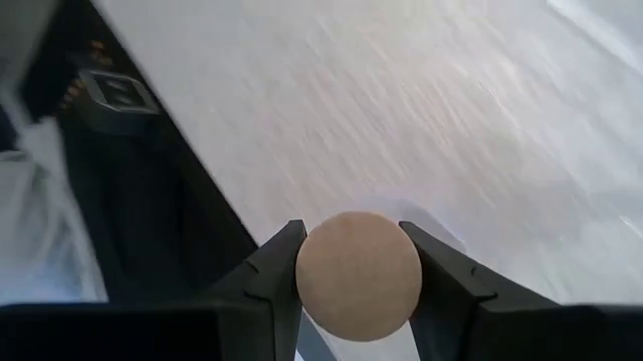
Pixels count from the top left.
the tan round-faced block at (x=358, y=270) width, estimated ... 3 cm
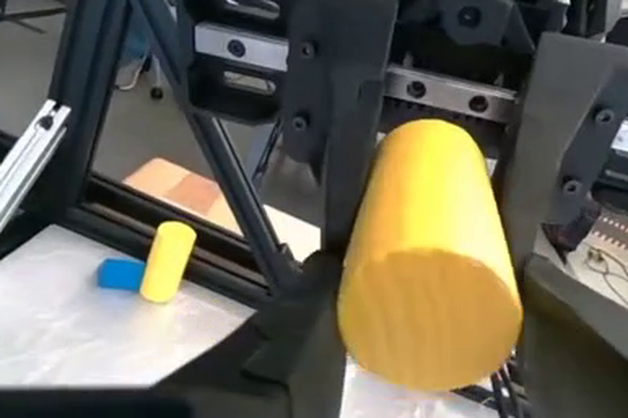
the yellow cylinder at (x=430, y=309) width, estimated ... 3 cm
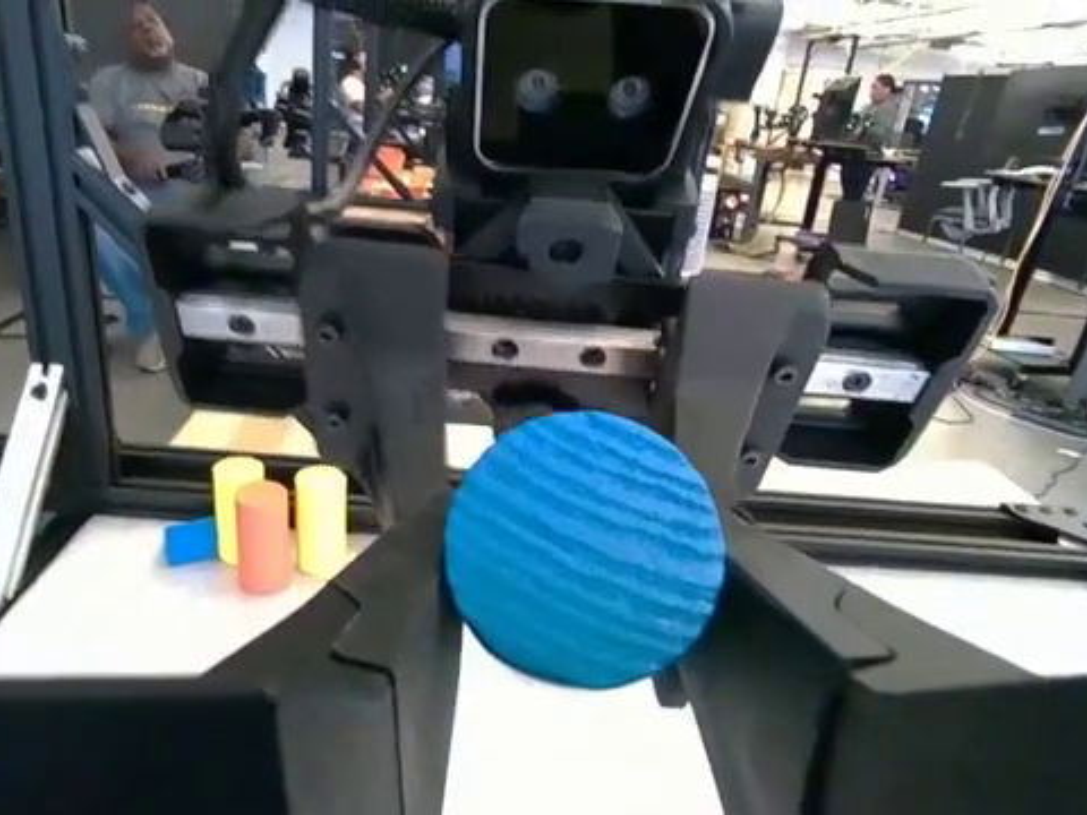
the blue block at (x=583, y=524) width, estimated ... 3 cm
